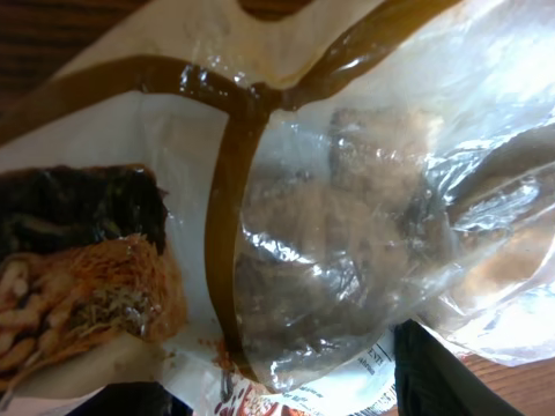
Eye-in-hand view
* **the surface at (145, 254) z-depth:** 8 cm
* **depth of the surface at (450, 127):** 9 cm
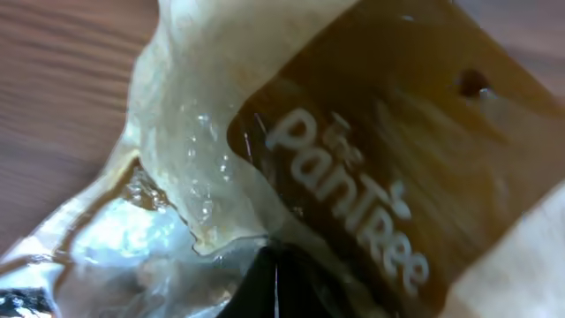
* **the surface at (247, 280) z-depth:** 7 cm
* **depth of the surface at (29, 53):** 11 cm
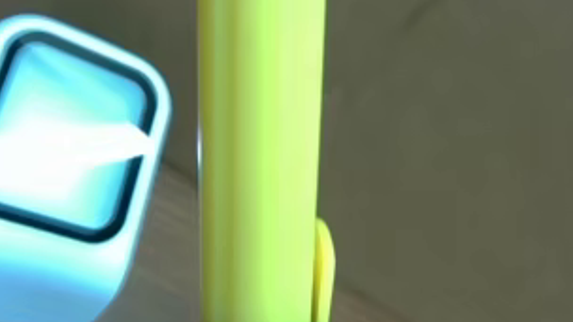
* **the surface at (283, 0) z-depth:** 7 cm
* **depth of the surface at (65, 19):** 33 cm
